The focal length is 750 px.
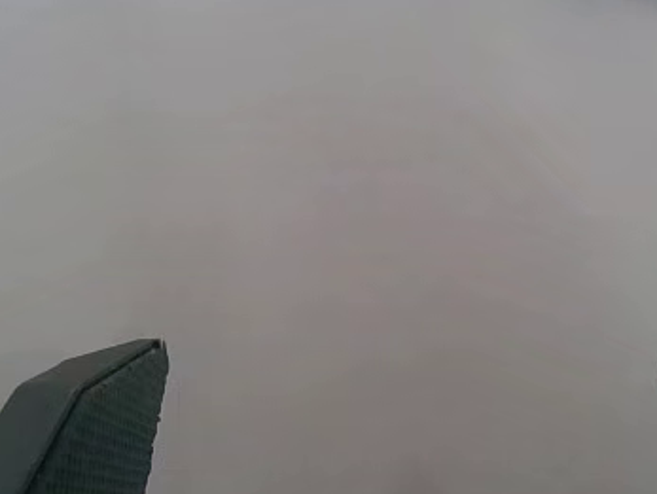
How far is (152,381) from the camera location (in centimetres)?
9.5

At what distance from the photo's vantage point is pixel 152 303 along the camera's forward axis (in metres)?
0.147

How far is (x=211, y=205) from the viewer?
0.172 m

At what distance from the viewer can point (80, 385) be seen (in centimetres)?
7.7

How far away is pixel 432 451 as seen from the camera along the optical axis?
0.130 m

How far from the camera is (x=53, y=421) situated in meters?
0.070

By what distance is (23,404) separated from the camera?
74mm

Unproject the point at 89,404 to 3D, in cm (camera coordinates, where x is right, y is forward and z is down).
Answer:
(-2.4, 7.5, 1.6)

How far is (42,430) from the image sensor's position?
69 mm

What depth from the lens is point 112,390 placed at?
0.268ft

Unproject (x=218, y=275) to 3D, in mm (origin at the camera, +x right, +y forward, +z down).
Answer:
(-23, 156, 6)

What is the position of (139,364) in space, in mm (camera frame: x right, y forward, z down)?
(-23, 91, 15)
